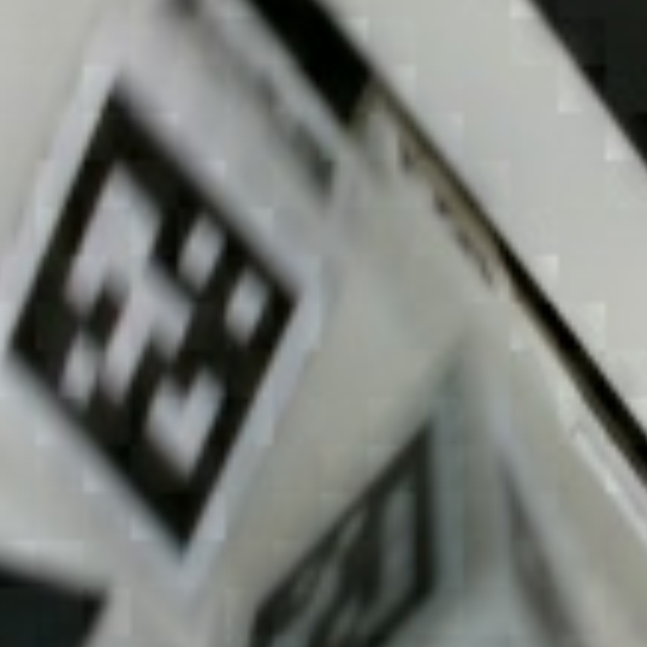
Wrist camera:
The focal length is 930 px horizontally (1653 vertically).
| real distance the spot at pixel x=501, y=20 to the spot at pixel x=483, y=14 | 0.3cm. |
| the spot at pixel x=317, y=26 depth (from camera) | 17.6cm. |
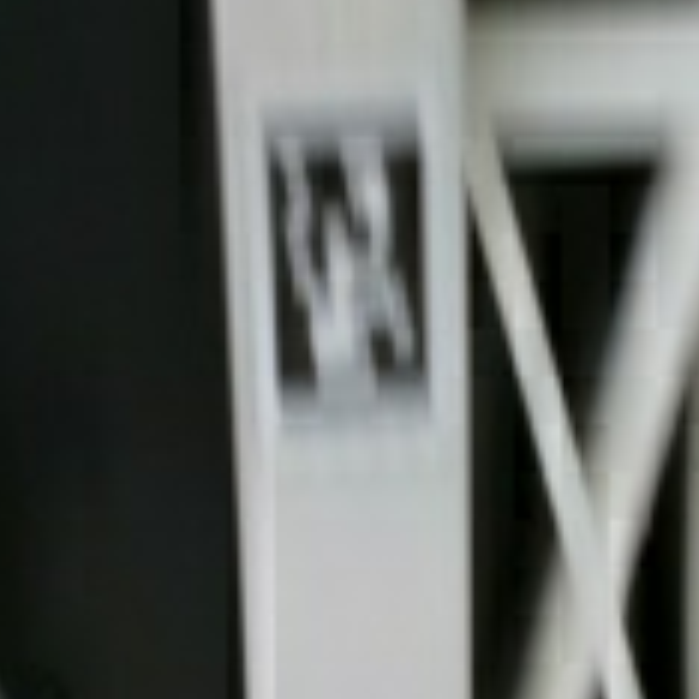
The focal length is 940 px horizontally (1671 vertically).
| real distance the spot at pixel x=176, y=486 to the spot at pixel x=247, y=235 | 4.6cm. |
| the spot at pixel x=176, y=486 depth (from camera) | 15.7cm. |
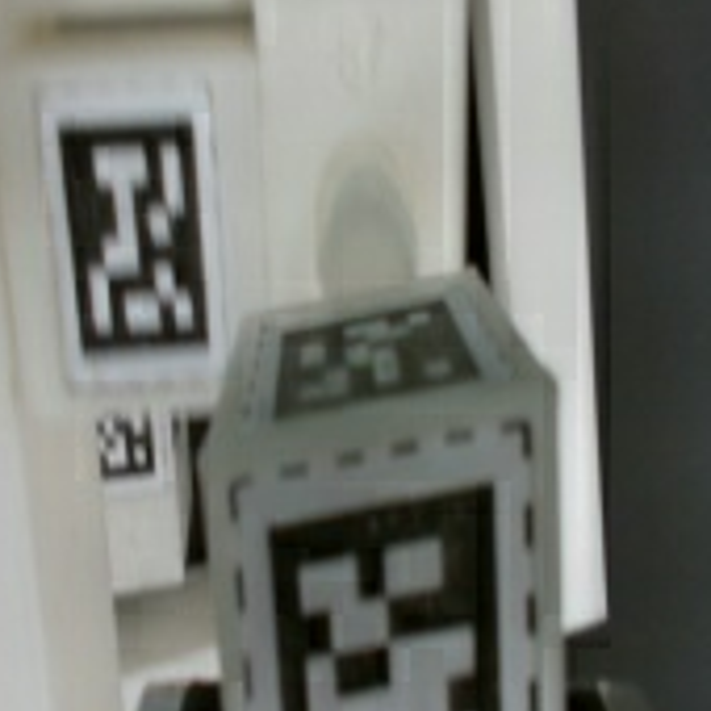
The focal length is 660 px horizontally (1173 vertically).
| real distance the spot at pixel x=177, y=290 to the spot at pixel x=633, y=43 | 14.8cm. |
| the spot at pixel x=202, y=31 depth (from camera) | 10.0cm. |
